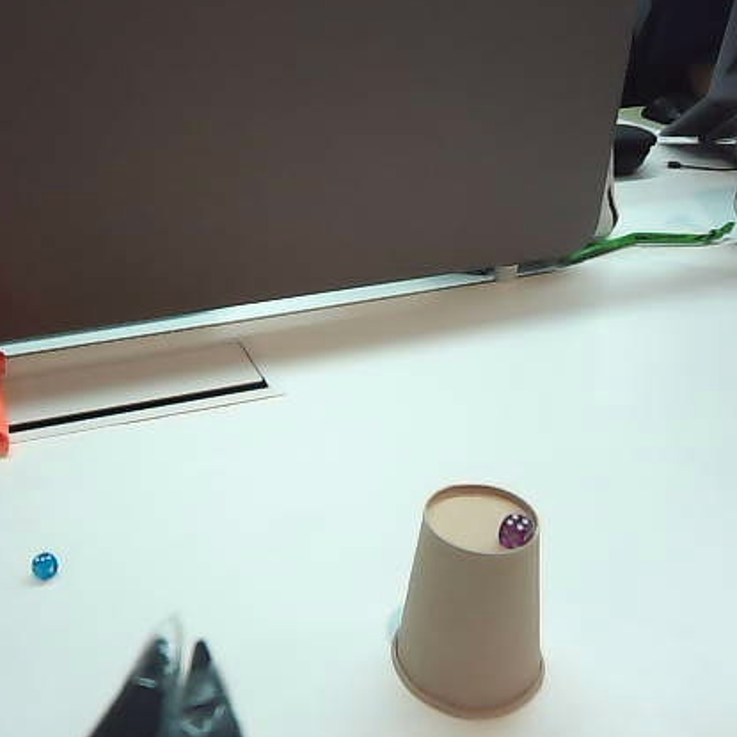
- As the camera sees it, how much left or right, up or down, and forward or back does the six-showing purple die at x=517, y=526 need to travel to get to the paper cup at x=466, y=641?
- 0.8 inches to the left / 2.2 inches down / 0.4 inches forward
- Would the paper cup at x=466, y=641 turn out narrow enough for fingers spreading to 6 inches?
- yes
